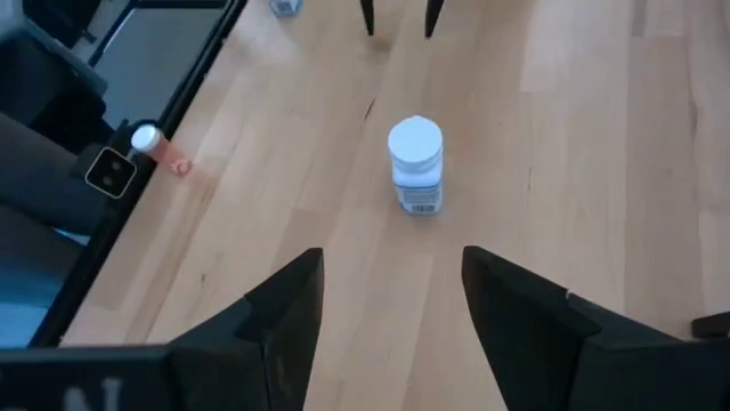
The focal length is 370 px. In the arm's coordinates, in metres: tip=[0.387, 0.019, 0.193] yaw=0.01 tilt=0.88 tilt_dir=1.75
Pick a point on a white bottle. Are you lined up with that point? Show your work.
White bottle: pixel (414, 137)
Where the gripper would land, going straight down: (433, 353)
Error right in the picture ~ 0.002 m
Error up in the picture ~ 0.134 m
Picture right, in the arm's axes = (cos(yaw), sin(yaw)) = (cos(0.01), sin(0.01)) = (1.000, 0.010)
Picture up, in the arm's axes = (-sin(yaw), cos(yaw)) = (-0.010, 1.000)
Move = error right * picture right + error up * picture up = 0.002 * (1.000, 0.010) + 0.134 * (-0.010, 1.000) = (0.001, 0.134) m
Target = tip + move = (0.387, 0.019) + (0.001, 0.134) = (0.388, 0.153) m
Length of the move = sqrt(0.001**2 + 0.134**2) = 0.134 m
Lined up (within 0.02 m)? 0.134 >= 0.02, so no
